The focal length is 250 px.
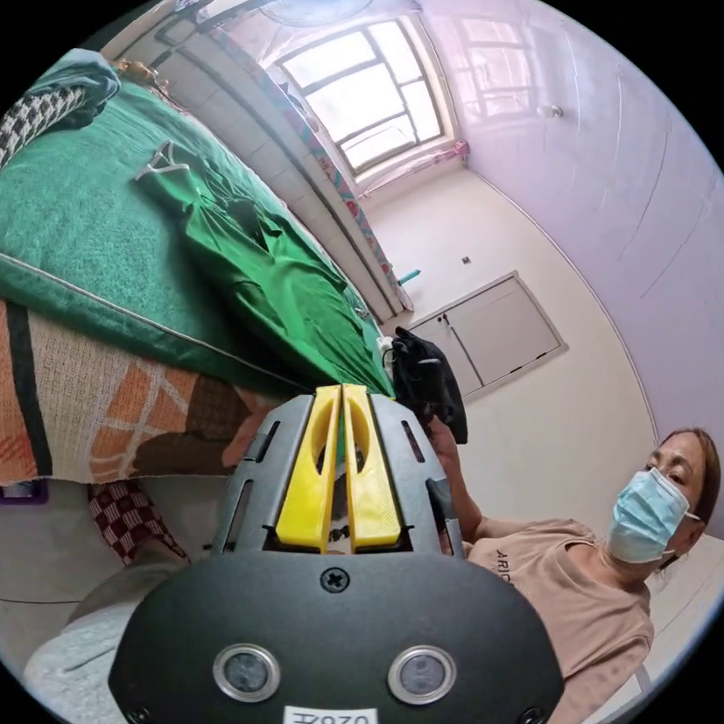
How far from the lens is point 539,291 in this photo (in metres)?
2.563

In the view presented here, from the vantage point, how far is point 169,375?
0.165 metres

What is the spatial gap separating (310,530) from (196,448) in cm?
21.7

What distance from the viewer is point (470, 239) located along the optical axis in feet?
9.975

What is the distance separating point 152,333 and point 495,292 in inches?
129.15

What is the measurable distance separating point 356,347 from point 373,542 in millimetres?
707

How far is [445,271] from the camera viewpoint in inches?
120.66

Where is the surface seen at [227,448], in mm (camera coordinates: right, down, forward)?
(-152, 95, 240)

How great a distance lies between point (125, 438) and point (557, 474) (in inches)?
121.25

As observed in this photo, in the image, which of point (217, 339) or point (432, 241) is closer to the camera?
point (217, 339)

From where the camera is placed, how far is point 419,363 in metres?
1.049

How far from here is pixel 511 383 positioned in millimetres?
2450

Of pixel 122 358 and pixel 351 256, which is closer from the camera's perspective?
pixel 122 358

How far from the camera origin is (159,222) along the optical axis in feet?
0.659

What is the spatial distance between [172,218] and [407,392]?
968 millimetres

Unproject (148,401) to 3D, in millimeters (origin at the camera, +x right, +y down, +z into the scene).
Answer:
(-169, 26, 148)

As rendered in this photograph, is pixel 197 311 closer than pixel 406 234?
Yes

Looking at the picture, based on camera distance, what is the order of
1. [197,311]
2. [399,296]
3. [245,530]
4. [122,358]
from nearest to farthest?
[245,530] < [122,358] < [197,311] < [399,296]

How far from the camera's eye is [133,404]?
136 millimetres

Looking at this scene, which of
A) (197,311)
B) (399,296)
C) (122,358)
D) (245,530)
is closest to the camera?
(245,530)

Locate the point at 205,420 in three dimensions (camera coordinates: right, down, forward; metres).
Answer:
(-0.150, 0.053, 0.202)

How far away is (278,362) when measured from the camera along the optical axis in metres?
0.297

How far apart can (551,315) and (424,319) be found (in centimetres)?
158.0
